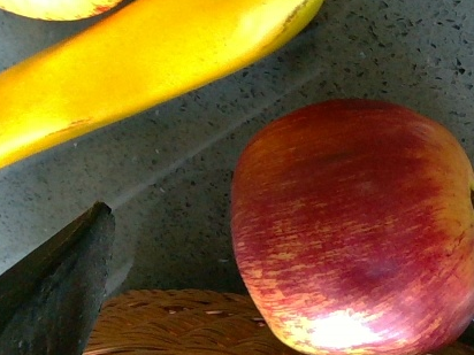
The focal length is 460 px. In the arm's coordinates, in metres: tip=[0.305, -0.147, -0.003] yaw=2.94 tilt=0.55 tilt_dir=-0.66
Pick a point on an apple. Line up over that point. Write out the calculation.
Apple: pixel (358, 228)
Going straight down, the gripper lands at: (303, 209)
Offset right in the picture ≈ 0.013 m
Offset up in the picture ≈ -0.002 m
Picture right, in the arm's axes = (cos(yaw), sin(yaw)) = (cos(2.94), sin(2.94)) = (-0.980, 0.200)
Picture up, in the arm's axes = (-sin(yaw), cos(yaw)) = (-0.200, -0.980)
Move = offset right * picture right + offset up * picture up = 0.013 * (-0.980, 0.200) + (-0.002) * (-0.200, -0.980) = (-0.012, 0.005) m
Target = tip + move = (0.305, -0.147) + (-0.012, 0.005) = (0.293, -0.142) m
Length of the move = sqrt((-0.012)^2 + 0.005^2) = 0.013 m
Already lined up (within 0.02 m)? 0.013 < 0.02, so yes
